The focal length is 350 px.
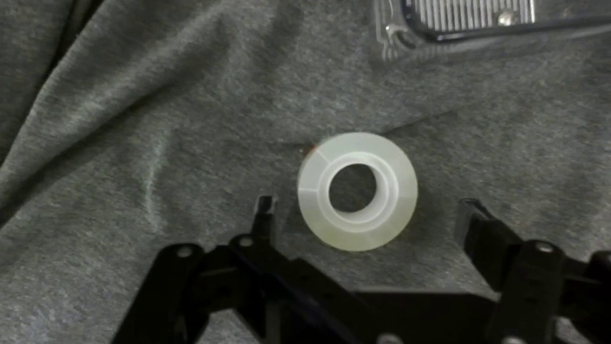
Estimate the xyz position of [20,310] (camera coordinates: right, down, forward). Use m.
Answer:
(-0.140, 0.067, 0.173)

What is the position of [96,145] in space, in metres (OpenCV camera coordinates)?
(-0.096, -0.013, 0.161)

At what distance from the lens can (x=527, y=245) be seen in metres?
0.12

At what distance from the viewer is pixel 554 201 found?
6.96 inches

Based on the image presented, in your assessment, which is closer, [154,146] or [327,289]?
[327,289]

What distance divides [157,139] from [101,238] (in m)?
0.06

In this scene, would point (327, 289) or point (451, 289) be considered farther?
point (451, 289)

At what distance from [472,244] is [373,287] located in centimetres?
5.3

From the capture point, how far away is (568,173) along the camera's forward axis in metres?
0.18

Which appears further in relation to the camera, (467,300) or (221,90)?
(221,90)

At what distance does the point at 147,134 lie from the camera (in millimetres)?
163

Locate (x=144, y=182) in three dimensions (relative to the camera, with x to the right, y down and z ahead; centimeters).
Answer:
(-7.7, 0.4, 16.7)

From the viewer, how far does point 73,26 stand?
0.14m

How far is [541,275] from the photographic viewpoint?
0.09 meters

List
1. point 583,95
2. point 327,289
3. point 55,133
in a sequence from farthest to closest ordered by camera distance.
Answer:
point 583,95 > point 55,133 > point 327,289

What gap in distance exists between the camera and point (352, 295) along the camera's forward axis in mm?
86

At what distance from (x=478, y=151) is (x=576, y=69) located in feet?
0.20

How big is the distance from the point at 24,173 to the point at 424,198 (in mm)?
184

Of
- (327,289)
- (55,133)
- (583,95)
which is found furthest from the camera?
(583,95)

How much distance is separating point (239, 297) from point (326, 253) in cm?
6.8

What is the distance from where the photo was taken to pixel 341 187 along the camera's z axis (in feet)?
0.56

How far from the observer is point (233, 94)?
16.3 centimetres

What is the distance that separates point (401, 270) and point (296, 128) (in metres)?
0.09
